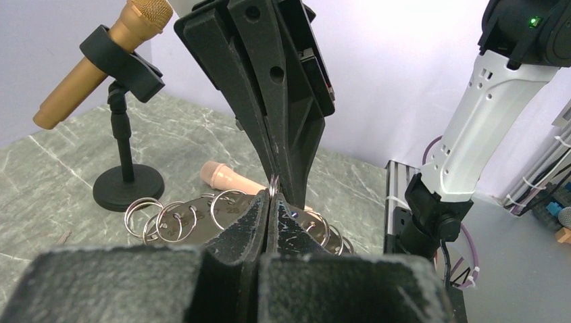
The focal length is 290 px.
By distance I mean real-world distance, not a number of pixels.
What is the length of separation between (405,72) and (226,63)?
1.904 ft

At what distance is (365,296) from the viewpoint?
1.22 inches

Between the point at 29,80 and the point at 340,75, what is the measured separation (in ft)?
2.045

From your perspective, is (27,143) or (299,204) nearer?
(299,204)

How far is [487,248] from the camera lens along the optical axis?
1.842ft

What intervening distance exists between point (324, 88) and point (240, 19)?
74 millimetres

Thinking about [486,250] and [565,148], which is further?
[565,148]

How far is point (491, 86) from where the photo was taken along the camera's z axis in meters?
0.331

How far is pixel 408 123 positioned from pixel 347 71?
19.2 cm

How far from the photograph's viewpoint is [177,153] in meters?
0.614

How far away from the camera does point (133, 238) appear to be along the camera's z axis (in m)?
0.429

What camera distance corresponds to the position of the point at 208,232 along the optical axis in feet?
1.438

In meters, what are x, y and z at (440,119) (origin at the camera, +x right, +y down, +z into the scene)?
(0.358, -0.096, 0.670)

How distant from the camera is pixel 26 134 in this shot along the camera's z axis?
1.847ft

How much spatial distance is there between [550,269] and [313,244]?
0.702 metres

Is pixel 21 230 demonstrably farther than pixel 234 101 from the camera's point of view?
Yes

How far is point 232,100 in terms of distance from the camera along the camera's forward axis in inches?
6.64

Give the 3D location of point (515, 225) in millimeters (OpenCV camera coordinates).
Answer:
(511, 141, 640)

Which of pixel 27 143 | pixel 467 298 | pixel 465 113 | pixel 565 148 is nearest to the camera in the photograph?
pixel 465 113

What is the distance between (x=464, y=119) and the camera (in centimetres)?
36.8

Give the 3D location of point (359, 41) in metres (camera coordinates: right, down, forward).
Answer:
(0.161, -0.261, 0.635)

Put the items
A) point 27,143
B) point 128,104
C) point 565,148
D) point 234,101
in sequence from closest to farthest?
1. point 234,101
2. point 27,143
3. point 565,148
4. point 128,104

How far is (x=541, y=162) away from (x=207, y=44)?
0.768m
